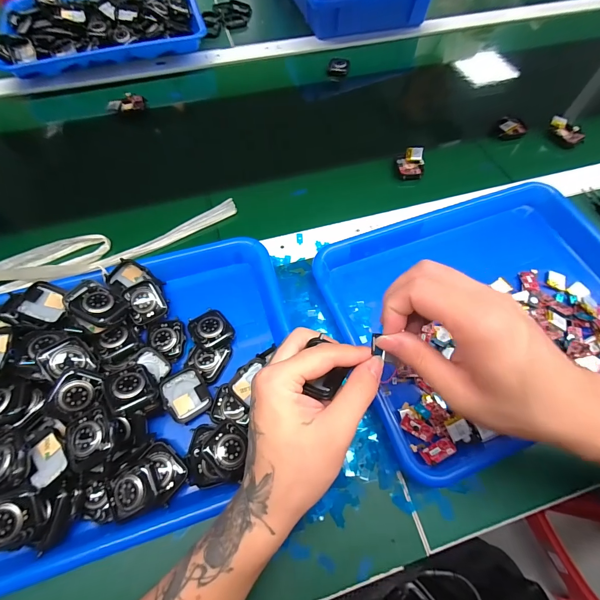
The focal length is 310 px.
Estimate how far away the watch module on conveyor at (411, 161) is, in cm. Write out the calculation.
Edge pixels: (410, 147), (410, 180)
Real size ≈ 4.7 cm
Apparent size = 180 − 147 = 33 px
Depth = focal length × real size / apparent size = 310 × 4.7 / 33 = 44.2 cm
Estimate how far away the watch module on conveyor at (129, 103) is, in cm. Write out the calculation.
Edge pixels: (106, 106), (146, 101)
Real size ≈ 6.4 cm
Apparent size = √((146 − 106)² + (106 − 101)²) = 40 px
Depth = focal length × real size / apparent size = 310 × 6.4 / 40 = 49.6 cm
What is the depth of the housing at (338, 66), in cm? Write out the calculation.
Edge pixels: (327, 68), (349, 68)
Real size ≈ 4.1 cm
Apparent size = 349 − 327 = 22 px
Depth = focal length × real size / apparent size = 310 × 4.1 / 22 = 57.8 cm
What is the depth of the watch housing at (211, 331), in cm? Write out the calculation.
Edge pixels: (193, 341), (229, 321)
Real size ≈ 4.1 cm
Apparent size = √((229 − 193)² + (341 − 321)²) = 41 px
Depth = focal length × real size / apparent size = 310 × 4.1 / 41 = 31.0 cm
